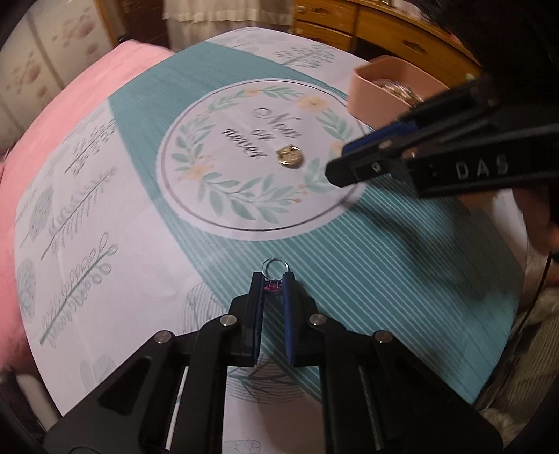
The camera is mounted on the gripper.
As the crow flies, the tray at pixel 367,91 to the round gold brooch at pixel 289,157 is 98 millimetres.
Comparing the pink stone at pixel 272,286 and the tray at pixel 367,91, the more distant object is the tray.
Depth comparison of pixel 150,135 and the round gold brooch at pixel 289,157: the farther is pixel 150,135.
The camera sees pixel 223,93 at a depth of 222 millimetres.
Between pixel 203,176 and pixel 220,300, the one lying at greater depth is pixel 203,176.
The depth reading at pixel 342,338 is 67 millimetres.
